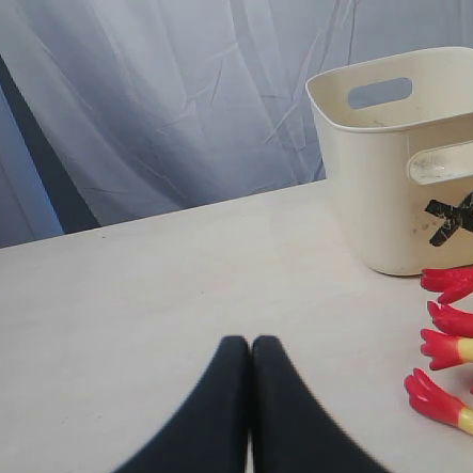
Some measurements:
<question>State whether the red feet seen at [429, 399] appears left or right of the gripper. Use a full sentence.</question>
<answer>To bring the tool in line with the red feet seen at [429, 399], nudge it right.</answer>
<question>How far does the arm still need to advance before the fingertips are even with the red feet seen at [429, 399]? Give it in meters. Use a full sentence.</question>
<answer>The fingertips would draw even with the red feet seen at [429, 399] after a forward move of 0.165 meters.</answer>
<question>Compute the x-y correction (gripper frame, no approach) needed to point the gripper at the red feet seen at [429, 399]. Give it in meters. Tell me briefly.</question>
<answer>Move the gripper 0.109 meters right and 0.136 meters down.</answer>
